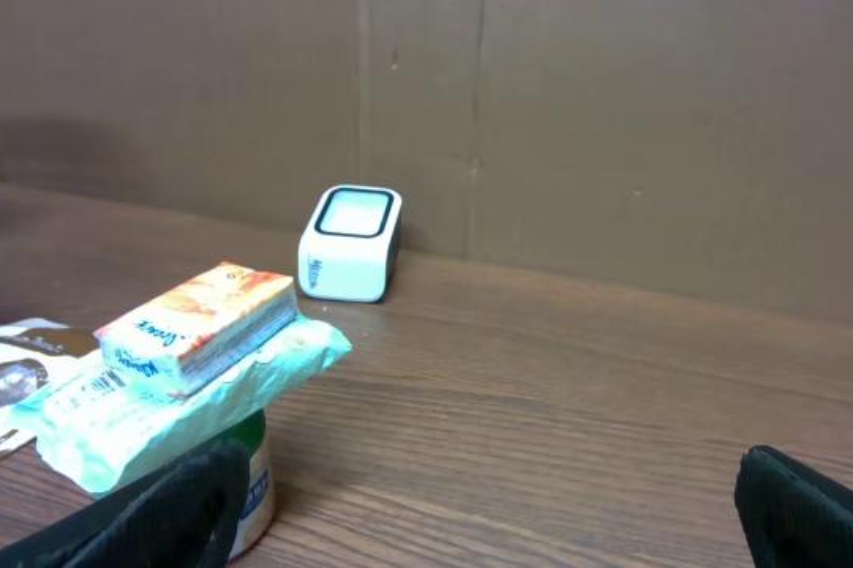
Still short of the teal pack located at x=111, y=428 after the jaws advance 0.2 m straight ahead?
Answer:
no
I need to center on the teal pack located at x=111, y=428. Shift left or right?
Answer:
left
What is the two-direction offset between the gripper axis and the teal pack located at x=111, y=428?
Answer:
left 0.155 m; down 0.068 m
